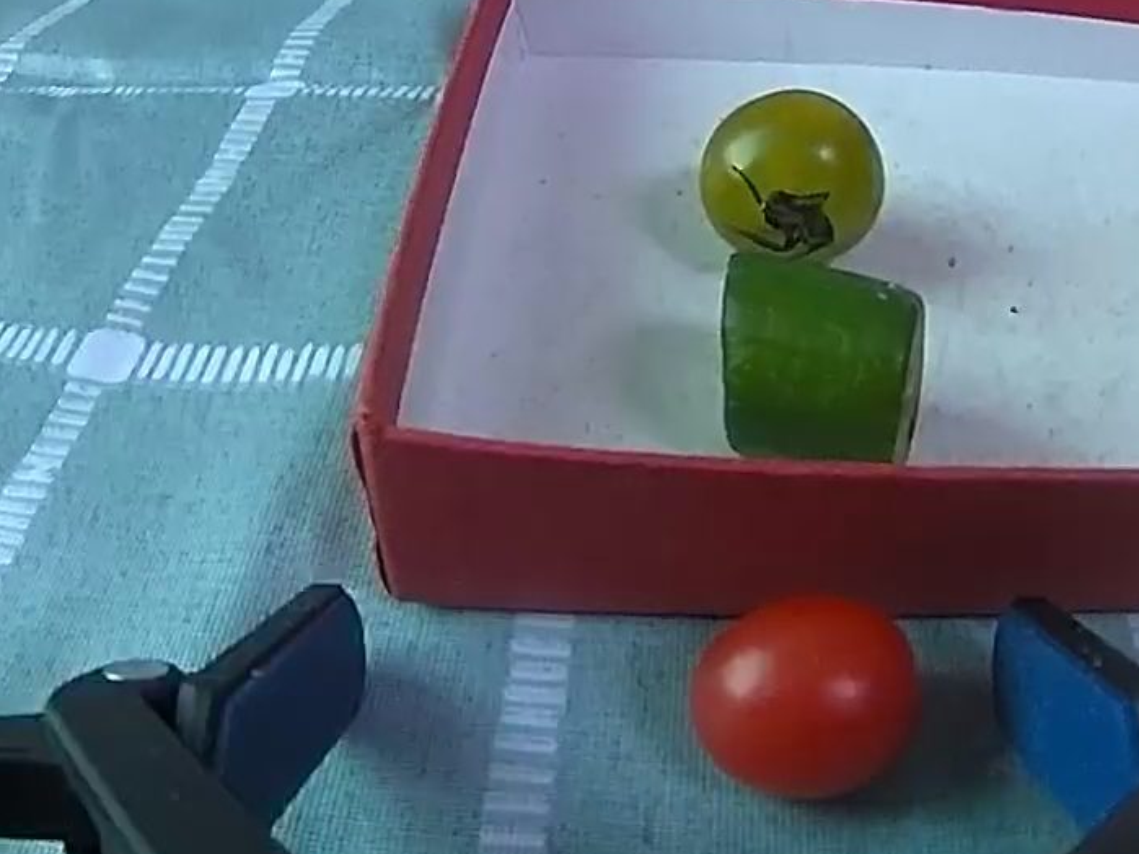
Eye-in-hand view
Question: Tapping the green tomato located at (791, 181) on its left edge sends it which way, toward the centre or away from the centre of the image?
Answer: Away from the centre

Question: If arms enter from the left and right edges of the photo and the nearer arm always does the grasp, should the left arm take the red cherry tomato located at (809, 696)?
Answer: No

